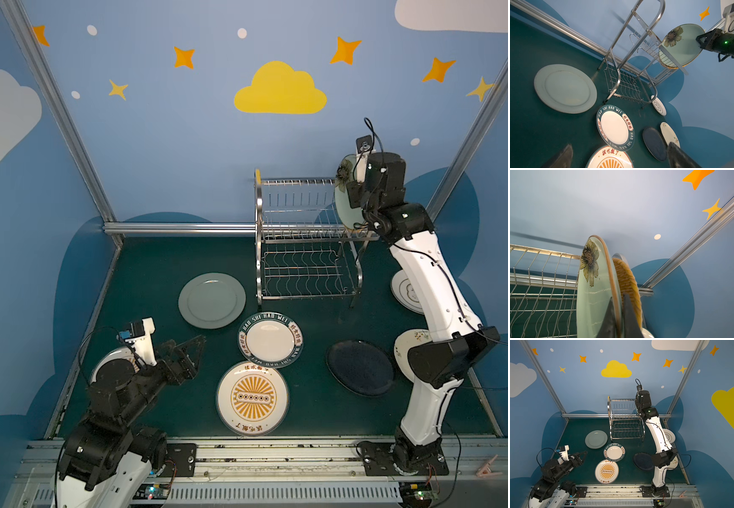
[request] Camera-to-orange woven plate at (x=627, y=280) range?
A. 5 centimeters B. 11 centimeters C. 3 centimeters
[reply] B.
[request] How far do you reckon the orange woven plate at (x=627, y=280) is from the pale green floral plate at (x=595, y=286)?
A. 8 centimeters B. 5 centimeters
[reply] A.
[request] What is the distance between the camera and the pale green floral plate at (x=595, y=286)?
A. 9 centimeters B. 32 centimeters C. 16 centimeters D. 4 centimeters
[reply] C.
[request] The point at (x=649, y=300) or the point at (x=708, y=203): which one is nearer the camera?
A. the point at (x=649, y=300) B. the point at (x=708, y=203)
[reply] B.
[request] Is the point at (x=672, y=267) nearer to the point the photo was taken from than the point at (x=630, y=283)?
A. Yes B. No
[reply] B.
